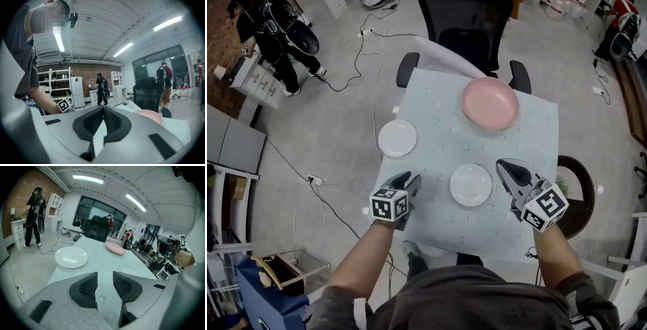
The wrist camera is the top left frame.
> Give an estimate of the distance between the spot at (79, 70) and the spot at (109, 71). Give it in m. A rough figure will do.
The actual distance between the spot at (79, 70) and the spot at (109, 71) is close to 2.14 m.
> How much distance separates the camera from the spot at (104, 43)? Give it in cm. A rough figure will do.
In this image, the depth of the spot at (104, 43) is roughly 192 cm.
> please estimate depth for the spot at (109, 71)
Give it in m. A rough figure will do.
In this image, the depth of the spot at (109, 71) is roughly 3.73 m.
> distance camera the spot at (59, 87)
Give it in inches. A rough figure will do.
In camera coordinates, the spot at (59, 87) has a depth of 83 in.
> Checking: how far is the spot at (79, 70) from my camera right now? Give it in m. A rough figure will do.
In camera coordinates, the spot at (79, 70) has a depth of 2.80 m.
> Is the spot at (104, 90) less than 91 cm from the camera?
no
